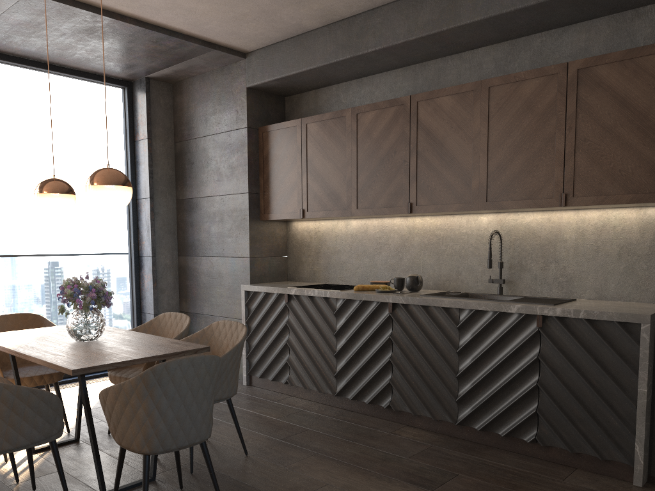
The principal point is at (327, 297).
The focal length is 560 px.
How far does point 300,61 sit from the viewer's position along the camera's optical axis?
468 centimetres

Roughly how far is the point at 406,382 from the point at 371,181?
5.25ft

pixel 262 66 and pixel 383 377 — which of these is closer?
pixel 383 377

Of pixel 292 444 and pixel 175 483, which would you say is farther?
pixel 292 444

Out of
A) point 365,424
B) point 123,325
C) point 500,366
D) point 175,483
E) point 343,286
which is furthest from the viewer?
point 123,325

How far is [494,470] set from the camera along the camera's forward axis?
3.32 m

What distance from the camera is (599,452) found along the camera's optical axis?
3234 mm

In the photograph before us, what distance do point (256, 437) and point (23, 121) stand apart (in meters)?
3.64

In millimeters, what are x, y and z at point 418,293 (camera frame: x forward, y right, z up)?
(4308, 690, 32)

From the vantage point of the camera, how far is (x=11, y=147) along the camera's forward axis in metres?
5.08

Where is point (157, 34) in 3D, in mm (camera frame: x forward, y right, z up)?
(4531, -1367, 2106)

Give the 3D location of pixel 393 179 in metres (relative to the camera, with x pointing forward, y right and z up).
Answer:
(4.32, 0.51, 0.90)

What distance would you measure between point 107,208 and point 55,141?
2896 mm

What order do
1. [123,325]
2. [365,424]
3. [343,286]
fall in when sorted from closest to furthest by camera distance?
1. [365,424]
2. [343,286]
3. [123,325]

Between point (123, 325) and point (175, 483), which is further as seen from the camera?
point (123, 325)

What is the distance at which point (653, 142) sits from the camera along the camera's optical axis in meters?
3.14

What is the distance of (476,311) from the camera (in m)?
3.68

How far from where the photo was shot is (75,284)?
3247 mm

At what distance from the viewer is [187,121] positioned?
5.81 metres

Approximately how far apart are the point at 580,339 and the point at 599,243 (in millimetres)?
793

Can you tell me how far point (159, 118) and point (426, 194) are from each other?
3.19 m

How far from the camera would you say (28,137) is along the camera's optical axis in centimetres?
517

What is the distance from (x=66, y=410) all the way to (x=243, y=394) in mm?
1432
